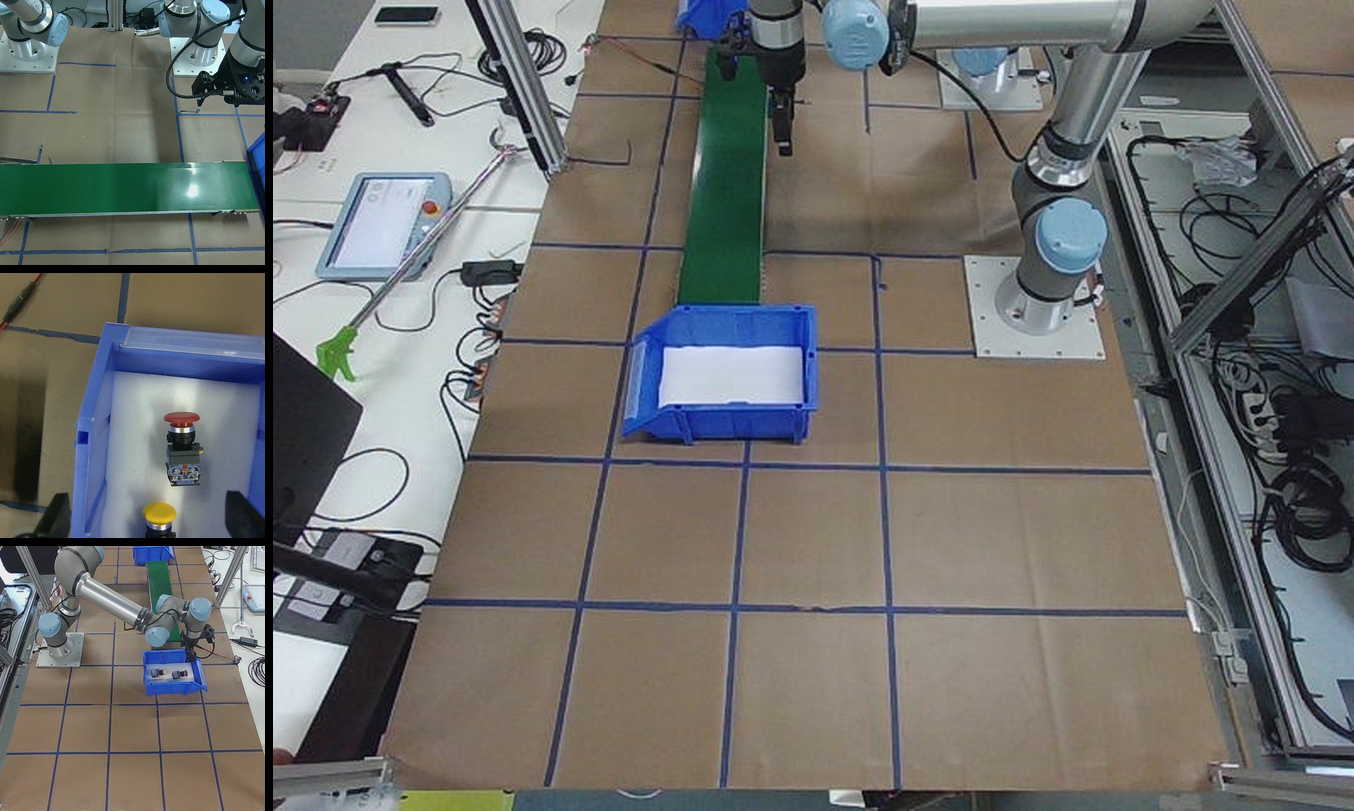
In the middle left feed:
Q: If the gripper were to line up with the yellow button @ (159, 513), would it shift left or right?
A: Right
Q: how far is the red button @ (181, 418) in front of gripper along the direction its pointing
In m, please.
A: 0.117m
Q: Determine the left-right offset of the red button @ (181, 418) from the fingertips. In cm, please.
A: 4.5cm right
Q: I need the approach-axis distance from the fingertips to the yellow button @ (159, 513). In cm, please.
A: 12.4cm
